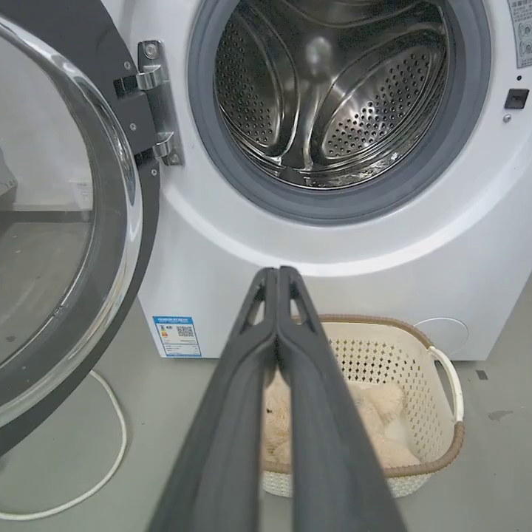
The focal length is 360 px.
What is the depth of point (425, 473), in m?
0.43
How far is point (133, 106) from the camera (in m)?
0.37
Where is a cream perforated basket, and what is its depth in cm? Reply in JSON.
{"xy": [386, 353], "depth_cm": 59.9}
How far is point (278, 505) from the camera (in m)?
0.49
